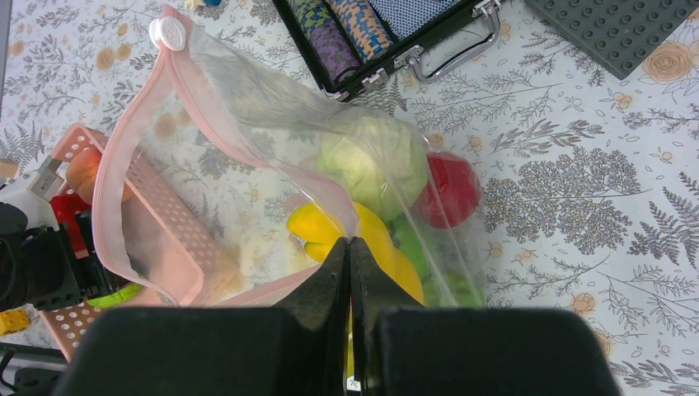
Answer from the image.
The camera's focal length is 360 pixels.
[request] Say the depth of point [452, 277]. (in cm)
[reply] 37.4
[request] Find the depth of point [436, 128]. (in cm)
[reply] 40.5
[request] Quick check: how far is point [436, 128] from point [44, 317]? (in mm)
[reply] 527
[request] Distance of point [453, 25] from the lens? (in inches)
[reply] 15.2
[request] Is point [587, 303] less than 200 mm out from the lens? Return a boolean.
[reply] False
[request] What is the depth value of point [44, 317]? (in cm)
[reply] 43.6
